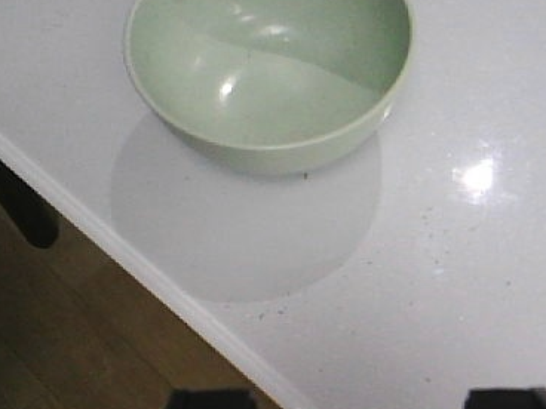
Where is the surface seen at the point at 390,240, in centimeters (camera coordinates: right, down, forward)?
(5.7, 1.8, 35.0)

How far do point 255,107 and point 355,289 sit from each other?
11.6cm

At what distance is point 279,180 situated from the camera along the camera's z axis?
373 mm

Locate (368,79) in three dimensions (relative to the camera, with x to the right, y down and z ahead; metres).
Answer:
(0.050, -0.066, 0.385)

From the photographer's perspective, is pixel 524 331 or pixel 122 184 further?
pixel 122 184

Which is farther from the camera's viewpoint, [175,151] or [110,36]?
[110,36]

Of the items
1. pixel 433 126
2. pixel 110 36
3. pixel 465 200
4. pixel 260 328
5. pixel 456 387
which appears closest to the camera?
pixel 456 387

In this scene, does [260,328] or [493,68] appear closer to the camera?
[260,328]

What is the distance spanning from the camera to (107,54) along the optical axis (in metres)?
0.42

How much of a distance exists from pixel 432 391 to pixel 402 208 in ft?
0.31

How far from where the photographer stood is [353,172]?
37.1 centimetres

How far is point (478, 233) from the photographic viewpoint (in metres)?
0.35

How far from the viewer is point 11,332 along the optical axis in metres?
1.16

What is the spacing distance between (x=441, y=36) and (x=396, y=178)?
3.89 inches

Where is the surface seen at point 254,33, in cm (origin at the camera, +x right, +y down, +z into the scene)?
(-0.9, -9.2, 40.3)

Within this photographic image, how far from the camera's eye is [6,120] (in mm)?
405

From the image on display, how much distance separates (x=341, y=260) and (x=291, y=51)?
0.403ft

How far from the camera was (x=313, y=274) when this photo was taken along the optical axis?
344mm

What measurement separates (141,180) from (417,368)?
0.549 feet

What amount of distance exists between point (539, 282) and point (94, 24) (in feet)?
0.93

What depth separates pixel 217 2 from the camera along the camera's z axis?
0.39 meters

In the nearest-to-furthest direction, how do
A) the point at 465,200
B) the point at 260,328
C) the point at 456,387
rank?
the point at 456,387, the point at 260,328, the point at 465,200

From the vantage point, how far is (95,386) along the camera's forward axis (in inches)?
43.30
